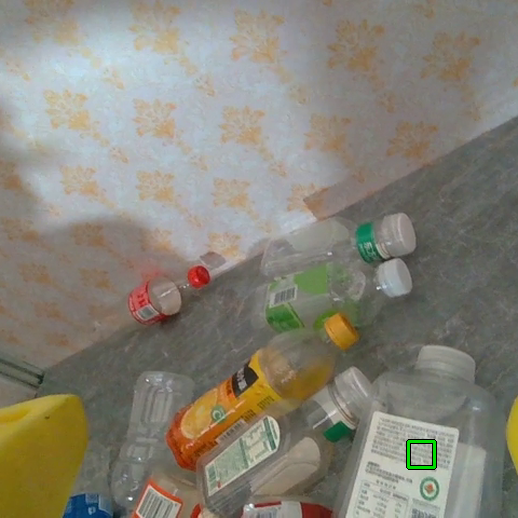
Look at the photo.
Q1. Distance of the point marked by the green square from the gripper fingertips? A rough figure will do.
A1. 8 inches

